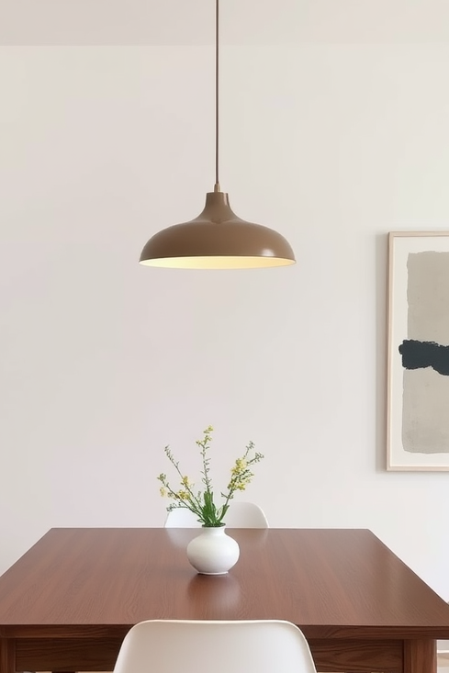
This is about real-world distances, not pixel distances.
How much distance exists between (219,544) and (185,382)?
223 cm

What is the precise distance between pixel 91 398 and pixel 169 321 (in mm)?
525

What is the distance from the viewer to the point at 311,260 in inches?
214

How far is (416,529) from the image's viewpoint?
5.38 metres

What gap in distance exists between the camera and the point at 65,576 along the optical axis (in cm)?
314

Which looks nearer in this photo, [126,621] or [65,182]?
[126,621]

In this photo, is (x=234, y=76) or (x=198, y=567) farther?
(x=234, y=76)

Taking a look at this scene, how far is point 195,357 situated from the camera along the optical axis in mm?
5401

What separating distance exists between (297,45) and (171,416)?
184 centimetres

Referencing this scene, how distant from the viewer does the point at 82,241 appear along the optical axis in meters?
5.43

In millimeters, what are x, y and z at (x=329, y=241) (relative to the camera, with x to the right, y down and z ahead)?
(498, -450, 5439)

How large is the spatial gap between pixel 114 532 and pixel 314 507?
1521 mm

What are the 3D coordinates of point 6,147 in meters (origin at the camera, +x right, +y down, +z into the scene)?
(-1.03, -0.89, 5.43)

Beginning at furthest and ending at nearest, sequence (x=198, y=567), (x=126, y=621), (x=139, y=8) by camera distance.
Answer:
(x=139, y=8) > (x=198, y=567) > (x=126, y=621)

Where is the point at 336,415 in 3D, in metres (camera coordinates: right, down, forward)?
(0.54, 0.38, 5.40)

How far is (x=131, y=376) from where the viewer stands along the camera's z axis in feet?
17.7

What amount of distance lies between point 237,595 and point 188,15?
2.95 m

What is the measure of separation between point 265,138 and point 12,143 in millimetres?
1203

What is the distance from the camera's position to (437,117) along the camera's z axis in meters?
5.46

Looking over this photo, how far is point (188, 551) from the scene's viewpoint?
10.5 feet

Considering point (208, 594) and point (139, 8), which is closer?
point (208, 594)

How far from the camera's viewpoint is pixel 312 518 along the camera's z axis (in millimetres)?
5389

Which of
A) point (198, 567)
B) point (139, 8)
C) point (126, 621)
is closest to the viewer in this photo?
point (126, 621)
